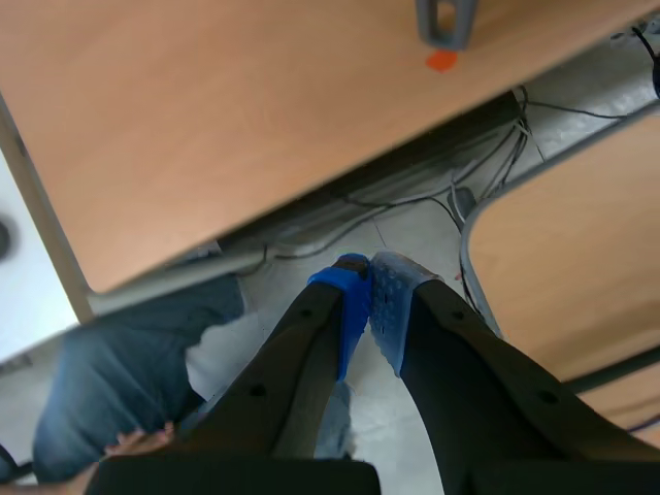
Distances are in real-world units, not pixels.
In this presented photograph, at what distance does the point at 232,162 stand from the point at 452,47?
246 mm

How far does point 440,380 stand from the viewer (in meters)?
0.091

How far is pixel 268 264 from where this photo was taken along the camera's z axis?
123.5 centimetres

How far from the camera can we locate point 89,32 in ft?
1.502

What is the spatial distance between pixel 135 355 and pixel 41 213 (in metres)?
0.405

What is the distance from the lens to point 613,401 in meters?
0.359

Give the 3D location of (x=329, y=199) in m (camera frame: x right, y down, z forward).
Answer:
(-0.005, -0.081, 0.581)

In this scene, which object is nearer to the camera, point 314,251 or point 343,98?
point 343,98

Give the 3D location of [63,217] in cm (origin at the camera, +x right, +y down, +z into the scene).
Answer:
(-33.8, -4.9, 50.4)

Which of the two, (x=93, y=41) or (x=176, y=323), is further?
(x=176, y=323)

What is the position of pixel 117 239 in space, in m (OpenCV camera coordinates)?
(-0.263, -0.020, 0.491)

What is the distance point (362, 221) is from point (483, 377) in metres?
1.073

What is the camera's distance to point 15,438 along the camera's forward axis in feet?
5.091

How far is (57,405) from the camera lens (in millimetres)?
760

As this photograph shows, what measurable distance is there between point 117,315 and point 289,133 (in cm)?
64.2

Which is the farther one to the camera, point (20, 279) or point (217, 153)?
point (20, 279)

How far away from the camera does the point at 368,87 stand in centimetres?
39.4

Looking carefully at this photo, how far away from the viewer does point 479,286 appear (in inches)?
14.77

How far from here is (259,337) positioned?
4.185ft

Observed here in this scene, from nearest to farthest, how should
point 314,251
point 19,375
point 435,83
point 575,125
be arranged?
point 435,83 < point 575,125 < point 314,251 < point 19,375

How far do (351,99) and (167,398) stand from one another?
0.749m

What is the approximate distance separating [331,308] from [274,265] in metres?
1.146

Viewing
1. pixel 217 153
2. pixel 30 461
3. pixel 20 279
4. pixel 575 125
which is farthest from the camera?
pixel 575 125
